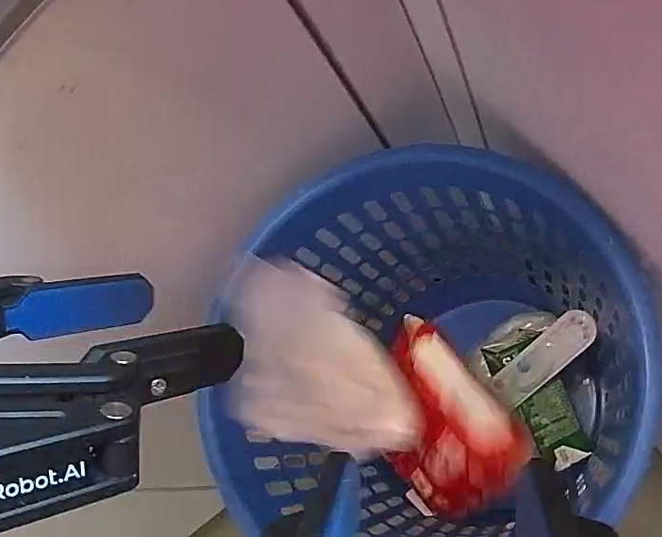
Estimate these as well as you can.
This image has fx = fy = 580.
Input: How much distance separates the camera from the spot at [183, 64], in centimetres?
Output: 26.4 cm
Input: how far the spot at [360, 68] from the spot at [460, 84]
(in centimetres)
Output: 6.0 cm
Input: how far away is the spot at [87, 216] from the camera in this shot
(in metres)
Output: 0.297 m
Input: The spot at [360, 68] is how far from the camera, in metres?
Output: 0.333 m
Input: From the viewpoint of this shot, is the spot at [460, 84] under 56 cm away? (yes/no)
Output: yes
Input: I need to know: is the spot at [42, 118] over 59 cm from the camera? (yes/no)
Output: no
